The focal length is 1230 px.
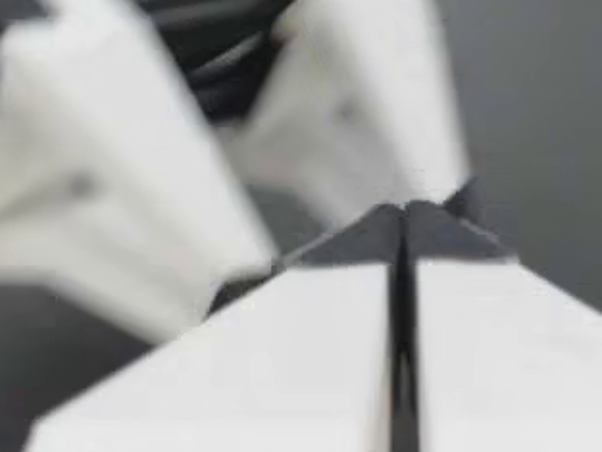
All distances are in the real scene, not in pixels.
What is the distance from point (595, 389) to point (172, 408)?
25mm

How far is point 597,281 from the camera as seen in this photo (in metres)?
0.44

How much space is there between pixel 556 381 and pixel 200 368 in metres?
0.02

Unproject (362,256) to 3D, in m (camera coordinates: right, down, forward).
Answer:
(0.005, 0.003, 0.105)

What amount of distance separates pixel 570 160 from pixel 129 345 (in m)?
0.18

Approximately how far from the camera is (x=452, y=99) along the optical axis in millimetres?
491

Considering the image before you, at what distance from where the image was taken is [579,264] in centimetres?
44.2

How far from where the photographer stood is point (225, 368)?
7.9 cm

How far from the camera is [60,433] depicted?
70 mm

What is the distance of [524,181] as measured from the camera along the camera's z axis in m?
0.47

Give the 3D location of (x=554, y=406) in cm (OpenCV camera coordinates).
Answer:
(1.5, 1.0, 7.0)

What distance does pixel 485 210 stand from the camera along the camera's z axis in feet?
1.50

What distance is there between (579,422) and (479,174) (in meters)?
0.40

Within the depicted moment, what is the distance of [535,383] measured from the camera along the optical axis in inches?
2.91

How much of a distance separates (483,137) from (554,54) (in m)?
0.06

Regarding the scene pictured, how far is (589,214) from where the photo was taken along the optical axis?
456 millimetres

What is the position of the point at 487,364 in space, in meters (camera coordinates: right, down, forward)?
(0.012, 0.009, 0.077)
